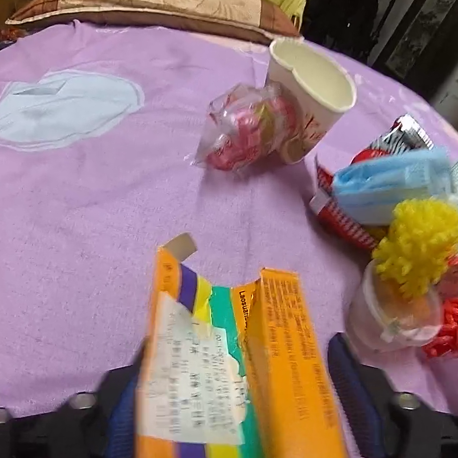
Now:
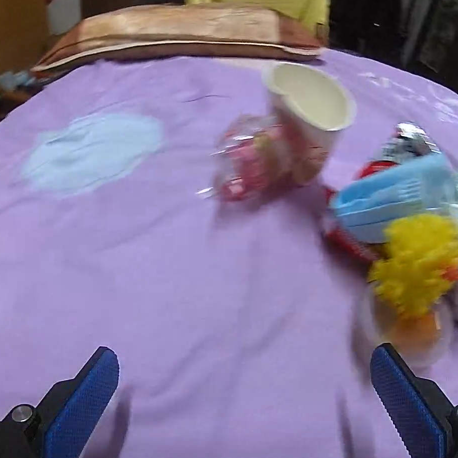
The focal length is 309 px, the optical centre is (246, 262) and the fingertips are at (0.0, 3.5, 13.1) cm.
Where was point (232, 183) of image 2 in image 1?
[220, 152]
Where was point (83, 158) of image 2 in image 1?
[55, 112]
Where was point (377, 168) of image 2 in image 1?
[374, 155]
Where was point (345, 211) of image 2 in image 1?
[344, 190]
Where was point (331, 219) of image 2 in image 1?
[324, 198]
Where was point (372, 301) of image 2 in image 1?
[371, 279]
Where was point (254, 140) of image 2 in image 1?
[253, 110]
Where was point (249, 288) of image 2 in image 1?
[241, 260]
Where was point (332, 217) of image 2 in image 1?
[326, 196]
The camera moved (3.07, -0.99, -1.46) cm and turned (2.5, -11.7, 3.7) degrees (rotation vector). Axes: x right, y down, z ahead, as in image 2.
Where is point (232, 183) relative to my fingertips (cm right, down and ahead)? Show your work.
In image 1: (220, 152)
Lens distortion: small
With the camera's turn undone = (220, 152) rotated by (-2.5, 11.7, -3.7) degrees = (277, 167)
Disparity in x = 277 - 232 = 45 px
Pixels from centre = 277 - 246 = 31 px
Depth = (focal length * move right - pixels from centre * move ahead) / disparity = (309 * 3.07 - 31 * (-1.46)) / 45 = (948.63 - (-45.26)) / 45 = 993.89 / 45 = 22.1 cm
Right of the camera = (x - centre x) * depth / focal length = (232 - 246) * 22.1 / 309 = -1.0 cm
Down from the camera = (y - centre y) * depth / focal length = (183 - 262) * 22.1 / 309 = -5.7 cm
Offset = (right, down, depth) - fingertips = (-1.0, -5.7, 22.1) - (0.0, 3.5, 13.1) = (-1.0, -9.2, 9.0) cm
Would closing now pinch that exact spot? no
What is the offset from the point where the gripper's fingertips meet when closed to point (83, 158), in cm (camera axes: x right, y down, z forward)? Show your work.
In image 1: (55, 112)
Lens distortion: too large to triangulate
Depth: about 25.4 cm
Right of the camera: about -15.6 cm
Down from the camera: about -9.9 cm
Offset = (right, down, depth) - fingertips = (-15.6, -9.9, 25.4) - (0.0, 3.5, 13.1) = (-15.6, -13.4, 12.3) cm
Would closing now pinch that exact spot? no
